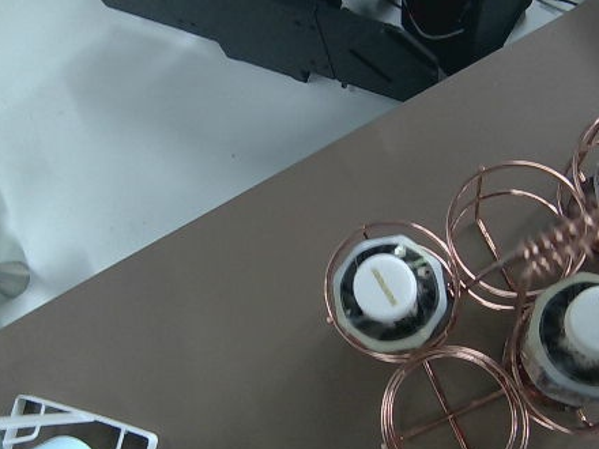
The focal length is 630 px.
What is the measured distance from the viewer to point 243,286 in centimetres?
53.4

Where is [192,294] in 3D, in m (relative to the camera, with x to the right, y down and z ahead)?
(-0.091, 0.060, 0.542)

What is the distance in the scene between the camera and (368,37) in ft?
1.737

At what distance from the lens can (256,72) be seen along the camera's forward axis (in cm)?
68.4

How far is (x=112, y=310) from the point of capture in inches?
21.81

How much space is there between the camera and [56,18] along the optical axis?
75.9 centimetres

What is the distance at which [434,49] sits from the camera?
2.036 ft

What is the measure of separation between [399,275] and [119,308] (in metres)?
0.320

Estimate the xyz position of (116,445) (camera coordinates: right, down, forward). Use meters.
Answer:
(-0.152, 0.184, 0.526)

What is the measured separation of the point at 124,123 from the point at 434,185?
0.363 m

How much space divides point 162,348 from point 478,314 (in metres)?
0.262

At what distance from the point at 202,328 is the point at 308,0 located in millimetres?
288

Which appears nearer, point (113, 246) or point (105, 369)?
point (105, 369)

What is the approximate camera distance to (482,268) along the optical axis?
19.48 inches

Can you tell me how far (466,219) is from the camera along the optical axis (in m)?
0.508

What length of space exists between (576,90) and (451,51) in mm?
130

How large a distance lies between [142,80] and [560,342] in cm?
55.3

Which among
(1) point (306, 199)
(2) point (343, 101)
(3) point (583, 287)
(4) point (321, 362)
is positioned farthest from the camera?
(2) point (343, 101)

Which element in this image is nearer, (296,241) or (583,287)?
(583,287)

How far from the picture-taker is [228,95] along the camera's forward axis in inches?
26.99

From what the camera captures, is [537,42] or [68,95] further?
[68,95]

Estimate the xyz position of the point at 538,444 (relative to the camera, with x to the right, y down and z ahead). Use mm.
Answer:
(176, 162, 457)

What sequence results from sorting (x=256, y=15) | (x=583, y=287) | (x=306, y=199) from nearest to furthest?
(x=583, y=287), (x=306, y=199), (x=256, y=15)
